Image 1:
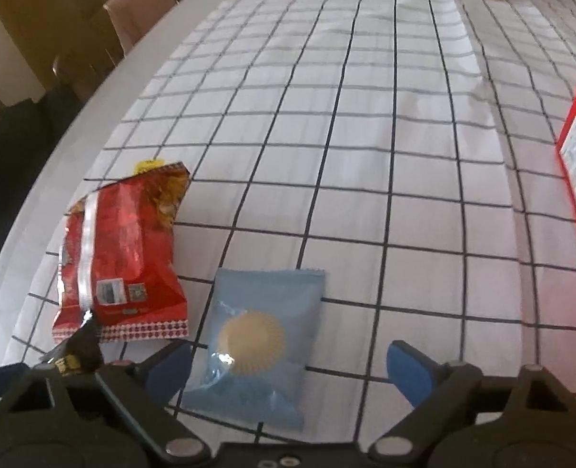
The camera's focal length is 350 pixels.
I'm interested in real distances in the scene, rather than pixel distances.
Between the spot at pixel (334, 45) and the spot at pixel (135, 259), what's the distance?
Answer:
I get 11.3 in.
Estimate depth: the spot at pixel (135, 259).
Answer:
Looks like 7.1 in.
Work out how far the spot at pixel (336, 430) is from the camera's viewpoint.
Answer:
Close to 5.8 in.
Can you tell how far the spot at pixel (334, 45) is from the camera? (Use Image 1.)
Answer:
The camera is 12.9 in from the spot at pixel (334, 45).
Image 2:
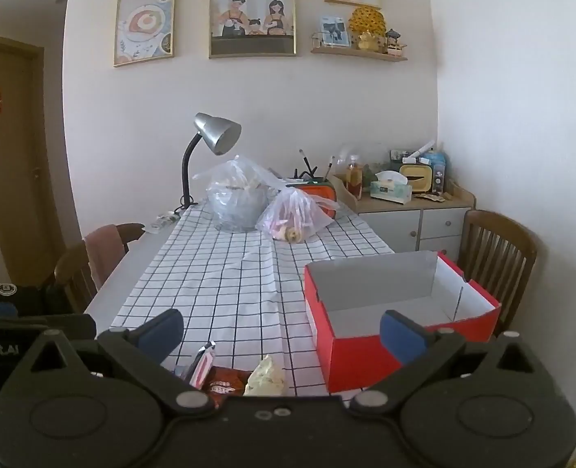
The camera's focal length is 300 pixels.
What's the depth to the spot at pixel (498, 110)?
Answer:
Estimated at 36.6 in.
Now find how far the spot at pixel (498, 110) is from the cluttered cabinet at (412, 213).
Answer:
My estimate is 23.0 in.
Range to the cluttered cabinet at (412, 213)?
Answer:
44.9 in, roughly.
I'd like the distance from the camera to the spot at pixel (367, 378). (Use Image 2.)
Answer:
Around 14.8 in.
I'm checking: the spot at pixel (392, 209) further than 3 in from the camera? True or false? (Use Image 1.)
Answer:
True
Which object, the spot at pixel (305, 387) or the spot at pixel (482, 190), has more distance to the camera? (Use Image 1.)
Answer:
Probably the spot at pixel (482, 190).
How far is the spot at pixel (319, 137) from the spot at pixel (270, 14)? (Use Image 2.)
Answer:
Approximately 24.3 in.
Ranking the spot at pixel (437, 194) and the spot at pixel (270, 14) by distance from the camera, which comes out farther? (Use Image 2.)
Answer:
The spot at pixel (437, 194) is deeper.
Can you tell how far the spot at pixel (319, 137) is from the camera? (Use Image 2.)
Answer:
The depth is 51.8 in.
